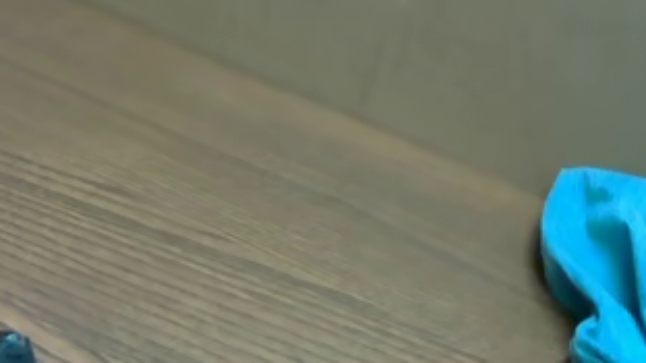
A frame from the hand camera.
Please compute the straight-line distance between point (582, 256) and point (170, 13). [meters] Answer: around 0.441 meters
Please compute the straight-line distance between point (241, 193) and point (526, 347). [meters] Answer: around 0.214 meters
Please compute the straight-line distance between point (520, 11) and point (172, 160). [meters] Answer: around 0.315 meters
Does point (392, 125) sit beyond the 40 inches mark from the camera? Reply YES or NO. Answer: NO
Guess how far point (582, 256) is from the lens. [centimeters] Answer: around 48.5 centimeters
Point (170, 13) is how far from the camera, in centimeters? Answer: around 66.1 centimeters
